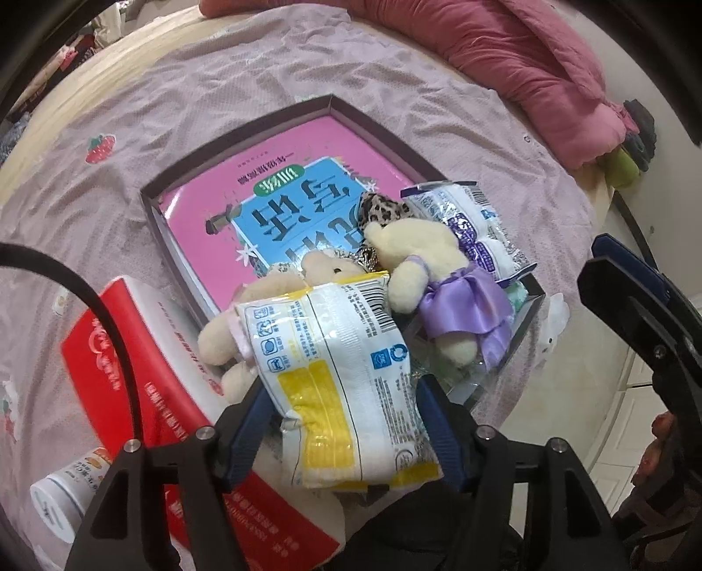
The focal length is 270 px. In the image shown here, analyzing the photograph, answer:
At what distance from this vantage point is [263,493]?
0.09 metres

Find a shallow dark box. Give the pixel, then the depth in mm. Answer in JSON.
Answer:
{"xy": [246, 136], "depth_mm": 215}

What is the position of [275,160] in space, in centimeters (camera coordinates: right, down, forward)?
(-6.9, -14.0, 22.6)

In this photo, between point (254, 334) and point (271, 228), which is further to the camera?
point (271, 228)

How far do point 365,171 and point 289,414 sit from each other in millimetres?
226

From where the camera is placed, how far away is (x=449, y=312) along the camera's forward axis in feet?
0.37

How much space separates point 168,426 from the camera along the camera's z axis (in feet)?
0.29

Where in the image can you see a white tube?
(62,496)

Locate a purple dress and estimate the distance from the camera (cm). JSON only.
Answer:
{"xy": [437, 287], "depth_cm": 12.2}

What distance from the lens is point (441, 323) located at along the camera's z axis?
4.47 inches

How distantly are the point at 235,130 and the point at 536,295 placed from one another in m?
0.32

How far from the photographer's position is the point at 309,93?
25.8 centimetres

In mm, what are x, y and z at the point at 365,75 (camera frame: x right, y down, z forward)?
(25, -322, 274)

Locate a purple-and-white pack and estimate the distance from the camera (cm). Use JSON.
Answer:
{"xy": [465, 220], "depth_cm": 17.1}

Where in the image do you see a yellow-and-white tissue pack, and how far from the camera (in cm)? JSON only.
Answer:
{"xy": [338, 374], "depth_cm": 10.1}

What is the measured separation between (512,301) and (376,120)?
0.21 m

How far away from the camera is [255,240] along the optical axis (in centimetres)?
20.2

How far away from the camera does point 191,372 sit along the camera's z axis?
11.2 centimetres

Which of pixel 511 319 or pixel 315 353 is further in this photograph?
pixel 511 319

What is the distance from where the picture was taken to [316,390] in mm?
101

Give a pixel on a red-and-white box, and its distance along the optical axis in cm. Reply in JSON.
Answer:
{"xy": [145, 365], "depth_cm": 9.6}

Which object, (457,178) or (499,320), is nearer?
(499,320)

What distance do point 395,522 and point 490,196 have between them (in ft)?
1.11
